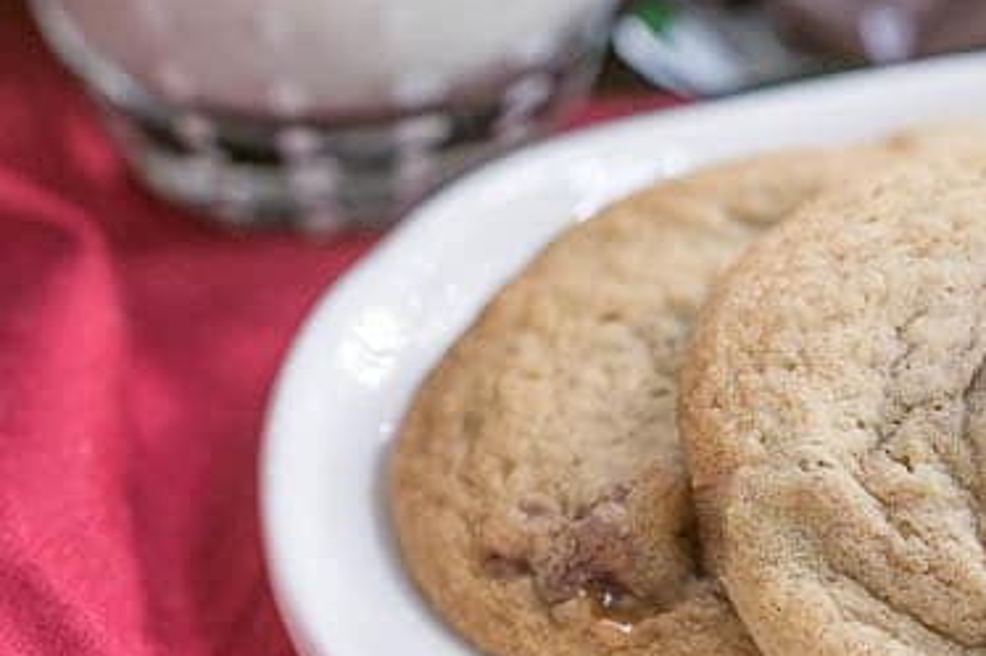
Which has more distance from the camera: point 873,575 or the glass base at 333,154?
glass base at 333,154
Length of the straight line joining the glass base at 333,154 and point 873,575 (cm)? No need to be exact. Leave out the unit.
12
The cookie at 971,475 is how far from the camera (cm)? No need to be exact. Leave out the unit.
40
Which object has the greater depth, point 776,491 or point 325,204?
point 325,204
